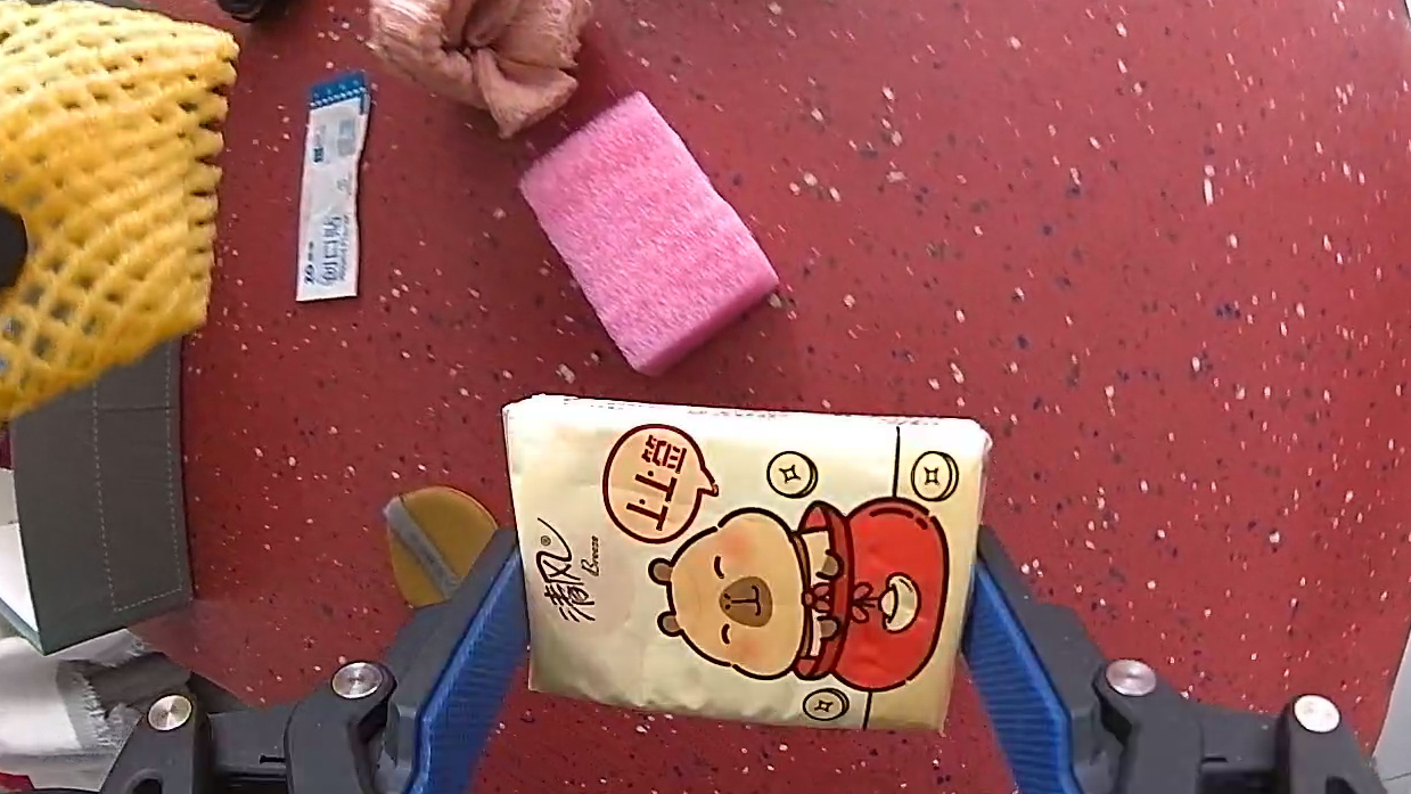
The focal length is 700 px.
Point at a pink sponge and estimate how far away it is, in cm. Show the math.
Pixel: (655, 247)
Endpoints: (578, 280), (711, 186)
Apparent size = sqrt((711 - 578)**2 + (280 - 186)**2) = 163 px
Physical size ~ 4.4 cm
Distance = focal length * physical size / apparent size = 700 * 4.4 / 163 = 18.9 cm
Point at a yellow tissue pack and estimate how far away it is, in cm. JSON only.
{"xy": [756, 566], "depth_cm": 9.7}
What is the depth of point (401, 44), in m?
0.166
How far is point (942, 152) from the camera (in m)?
0.190
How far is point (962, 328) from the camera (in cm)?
19.0
